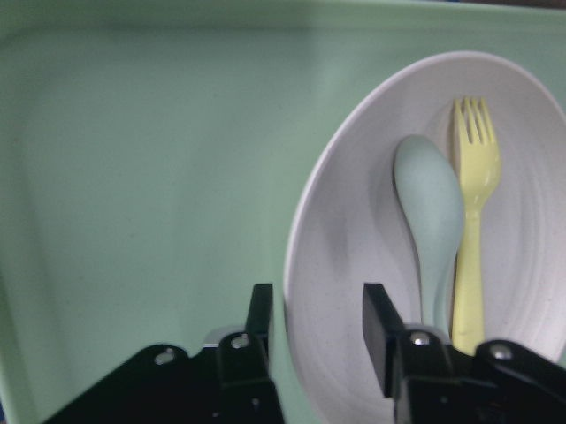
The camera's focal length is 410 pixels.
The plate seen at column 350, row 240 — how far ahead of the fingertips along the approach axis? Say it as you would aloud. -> Four centimetres
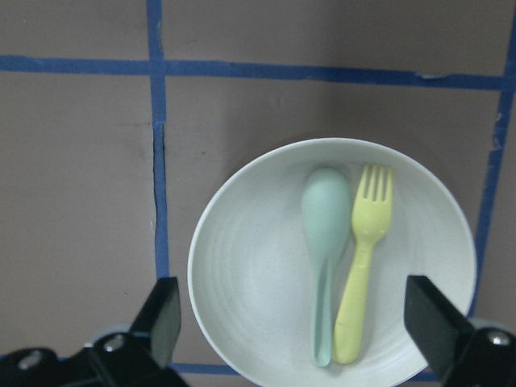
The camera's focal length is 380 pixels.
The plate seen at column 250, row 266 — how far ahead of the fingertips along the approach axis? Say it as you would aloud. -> Twelve centimetres
